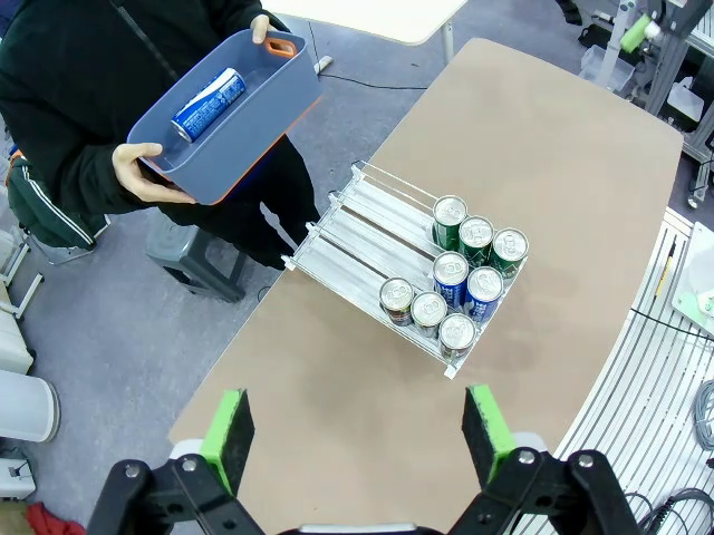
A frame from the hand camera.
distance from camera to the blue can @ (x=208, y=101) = 22.7 inches.
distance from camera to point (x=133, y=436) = 64.3 inches.
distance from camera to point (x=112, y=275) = 78.3 inches.
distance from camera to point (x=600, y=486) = 2.9 inches.
